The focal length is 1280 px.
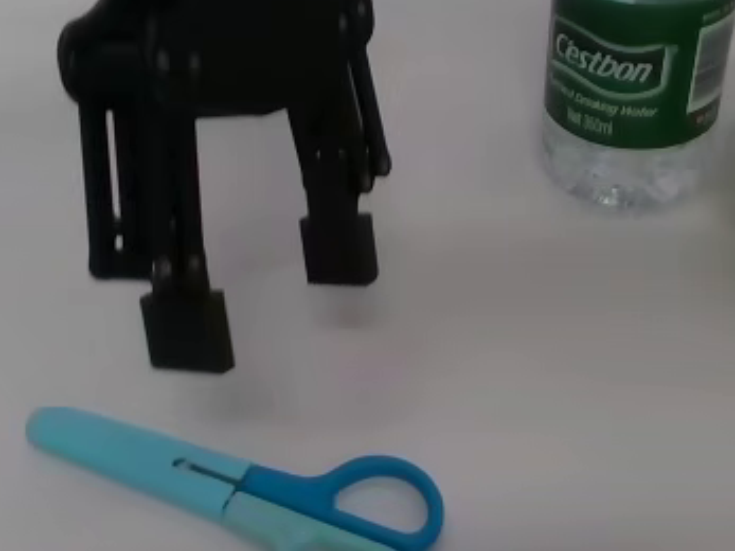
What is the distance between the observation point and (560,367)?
0.392 meters

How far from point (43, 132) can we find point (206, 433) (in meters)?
0.177

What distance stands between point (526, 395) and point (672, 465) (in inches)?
1.84

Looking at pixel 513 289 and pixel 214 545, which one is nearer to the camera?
pixel 214 545

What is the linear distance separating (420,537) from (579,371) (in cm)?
8.2

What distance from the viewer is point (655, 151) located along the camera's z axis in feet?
1.401

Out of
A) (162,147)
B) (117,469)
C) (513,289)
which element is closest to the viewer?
(162,147)

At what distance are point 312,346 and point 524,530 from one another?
93mm

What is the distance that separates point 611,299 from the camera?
415 mm

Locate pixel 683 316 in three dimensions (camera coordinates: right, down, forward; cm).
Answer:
(10.0, 1.3, 40.8)

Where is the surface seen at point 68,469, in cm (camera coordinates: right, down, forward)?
(-8.5, 5.5, 36.5)

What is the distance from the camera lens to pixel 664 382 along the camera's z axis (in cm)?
38.6

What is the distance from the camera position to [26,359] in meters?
0.399

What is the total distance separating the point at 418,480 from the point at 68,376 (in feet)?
0.377

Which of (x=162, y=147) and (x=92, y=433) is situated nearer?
(x=162, y=147)

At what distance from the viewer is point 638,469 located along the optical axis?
1.186 ft

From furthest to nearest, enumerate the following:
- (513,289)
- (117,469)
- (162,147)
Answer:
(513,289)
(117,469)
(162,147)

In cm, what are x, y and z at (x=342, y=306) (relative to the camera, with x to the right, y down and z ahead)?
(-0.8, 1.0, 41.6)

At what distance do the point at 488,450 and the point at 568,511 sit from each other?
30 millimetres

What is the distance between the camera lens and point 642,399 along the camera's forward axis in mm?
382

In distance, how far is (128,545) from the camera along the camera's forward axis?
1.129 feet

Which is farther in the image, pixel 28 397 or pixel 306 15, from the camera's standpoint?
pixel 28 397

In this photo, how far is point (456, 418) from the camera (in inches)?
14.85
